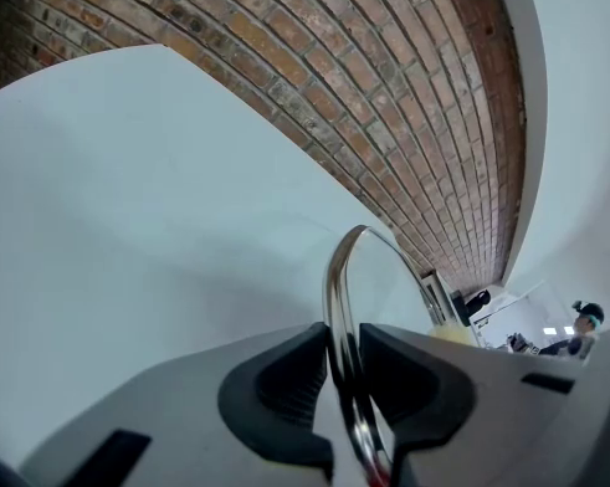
**How far from the camera would you say the brick wall at x=353, y=63 is?
A. 33.0 cm
B. 126.8 cm
C. 81.0 cm
D. 51.7 cm**
A. 33.0 cm

**How far from the camera would you say the surface at x=230, y=214 is?
A. 18.2 cm
B. 6.5 cm
C. 30.5 cm
D. 10.8 cm**
A. 18.2 cm

**How far from the camera would you say the surface at x=410, y=159 is?
A. 236.0 cm
B. 53.3 cm
C. 112.1 cm
D. 496.6 cm**
B. 53.3 cm

**How far from the camera would you say the surface at x=317, y=102 is?
A. 27.7 cm
B. 40.8 cm**
B. 40.8 cm

**How far from the camera would you say the surface at x=354, y=134 is?
A. 47.5 cm
B. 87.9 cm**
A. 47.5 cm

**How far from the camera would you say the surface at x=220, y=149 is?
A. 21.1 cm
B. 41.1 cm
C. 5.5 cm
D. 10.8 cm**
A. 21.1 cm

